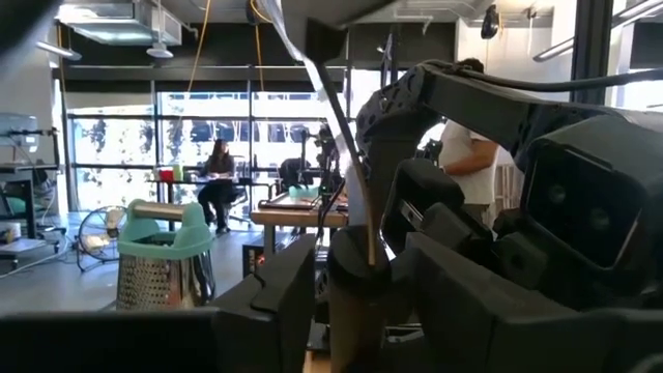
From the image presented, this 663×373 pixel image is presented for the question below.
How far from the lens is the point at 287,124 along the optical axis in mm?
4322

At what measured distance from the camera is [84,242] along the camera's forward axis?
3.253 metres

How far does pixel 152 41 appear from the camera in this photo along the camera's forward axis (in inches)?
162.31

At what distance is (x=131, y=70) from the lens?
13.955ft

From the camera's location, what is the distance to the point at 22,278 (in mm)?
2916

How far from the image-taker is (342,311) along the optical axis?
0.110 metres

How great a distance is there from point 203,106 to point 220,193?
1192 mm

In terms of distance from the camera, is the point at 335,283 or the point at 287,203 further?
the point at 287,203

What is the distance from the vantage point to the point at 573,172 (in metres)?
0.130

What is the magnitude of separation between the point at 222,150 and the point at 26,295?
7.614ft

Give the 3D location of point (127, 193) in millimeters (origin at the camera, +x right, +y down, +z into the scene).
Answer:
(-2673, 46, 4325)

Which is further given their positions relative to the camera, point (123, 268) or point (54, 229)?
point (54, 229)

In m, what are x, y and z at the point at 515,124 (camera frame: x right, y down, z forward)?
(0.128, -0.046, 0.235)

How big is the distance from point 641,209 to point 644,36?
4.793 m

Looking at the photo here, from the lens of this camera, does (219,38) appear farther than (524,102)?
Yes

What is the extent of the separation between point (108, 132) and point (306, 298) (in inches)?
204.74

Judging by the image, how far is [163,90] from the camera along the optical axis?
431.2 centimetres

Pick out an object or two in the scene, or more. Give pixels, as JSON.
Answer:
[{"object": "thin utensil", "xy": [340, 116]}]
